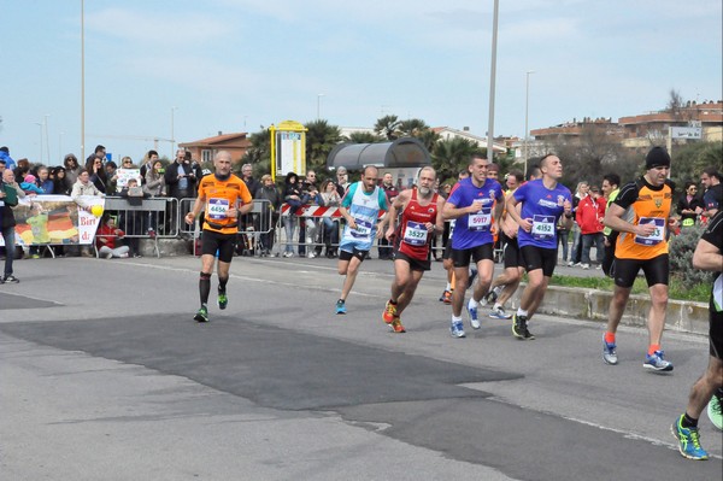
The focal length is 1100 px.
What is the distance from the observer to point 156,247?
24562 millimetres

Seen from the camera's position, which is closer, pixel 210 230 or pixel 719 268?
pixel 719 268

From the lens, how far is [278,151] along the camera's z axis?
121 ft

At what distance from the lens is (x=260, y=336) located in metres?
11.9

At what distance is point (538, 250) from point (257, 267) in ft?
35.5

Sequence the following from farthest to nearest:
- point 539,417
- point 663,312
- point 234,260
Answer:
point 234,260, point 663,312, point 539,417

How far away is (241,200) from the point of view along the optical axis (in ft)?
45.9

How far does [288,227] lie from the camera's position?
86.5ft

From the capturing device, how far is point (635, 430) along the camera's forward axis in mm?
7480

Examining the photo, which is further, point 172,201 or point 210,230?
point 172,201

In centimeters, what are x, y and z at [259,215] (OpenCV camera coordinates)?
(-242, -60, 2617)

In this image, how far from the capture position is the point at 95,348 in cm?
1092

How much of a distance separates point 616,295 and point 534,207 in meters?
1.99

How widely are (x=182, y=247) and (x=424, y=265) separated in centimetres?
1322

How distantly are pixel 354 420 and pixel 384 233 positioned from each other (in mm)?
6370

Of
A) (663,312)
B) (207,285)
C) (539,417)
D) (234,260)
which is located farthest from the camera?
(234,260)

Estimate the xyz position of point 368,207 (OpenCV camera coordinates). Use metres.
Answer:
(0.09, -0.43, 14.45)

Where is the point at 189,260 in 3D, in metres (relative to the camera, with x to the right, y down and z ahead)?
(-3.66, 0.44, 23.50)

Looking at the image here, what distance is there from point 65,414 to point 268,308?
7.17 meters

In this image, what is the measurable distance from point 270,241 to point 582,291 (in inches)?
514

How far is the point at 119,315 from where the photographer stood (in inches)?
540

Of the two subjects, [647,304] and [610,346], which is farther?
[647,304]

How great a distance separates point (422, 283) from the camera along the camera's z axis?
1961cm
